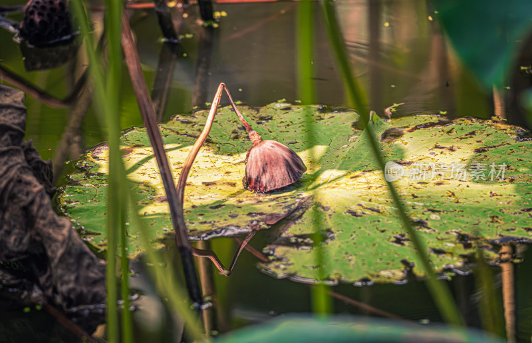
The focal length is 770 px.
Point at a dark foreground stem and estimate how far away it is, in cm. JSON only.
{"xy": [161, 162], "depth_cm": 84.9}
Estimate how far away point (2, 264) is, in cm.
98.3
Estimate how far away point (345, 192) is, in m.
1.097
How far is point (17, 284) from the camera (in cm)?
97.4
